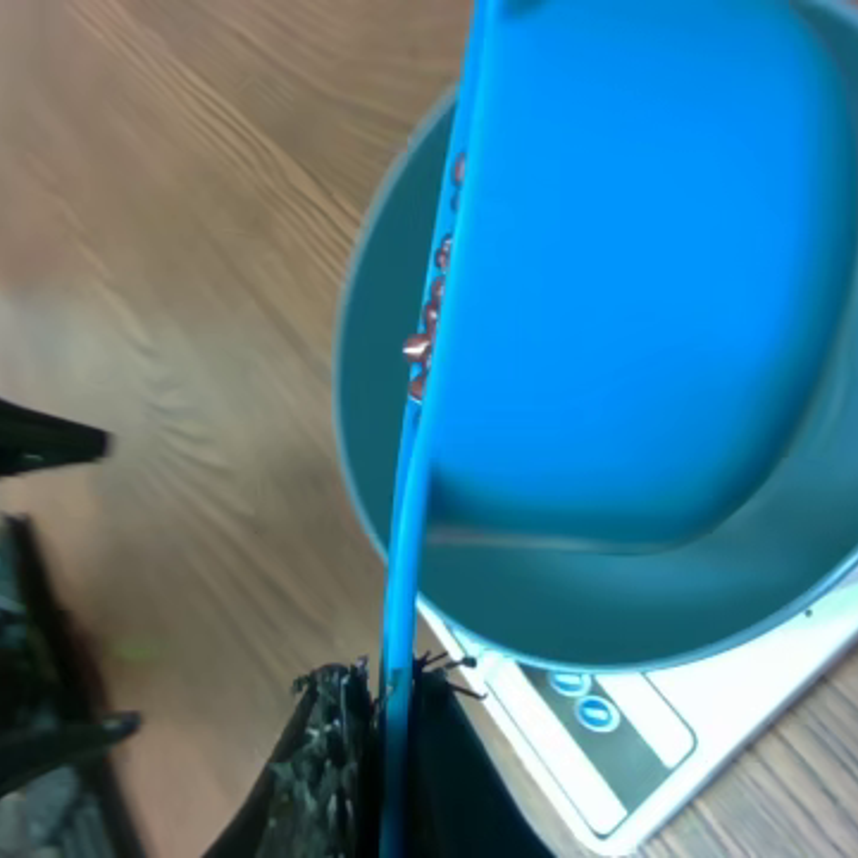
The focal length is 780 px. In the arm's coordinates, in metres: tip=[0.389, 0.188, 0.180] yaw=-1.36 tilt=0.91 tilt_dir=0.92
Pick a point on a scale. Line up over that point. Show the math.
Scale: at (628, 737)
Where the gripper would land: (667, 664)
Error right in the picture ≈ -0.050 m
Error up in the picture ≈ -0.031 m
Picture right, in the arm's axes = (cos(yaw), sin(yaw)) = (cos(-1.36), sin(-1.36)) = (0.209, -0.978)
Picture up, in the arm's axes = (-sin(yaw), cos(yaw)) = (0.978, 0.209)
Move = error right × picture right + error up × picture up = -0.050 × (0.209, -0.978) + (-0.031) × (0.978, 0.209) = (-0.041, 0.042) m
Goal = tip + move = (0.389, 0.188) + (-0.041, 0.042) = (0.348, 0.230) m
Distance to move = √((-0.041)² + 0.042²) = 0.059 m
Lined up already (within 0.02 m)? 0.059 ≥ 0.02, so no
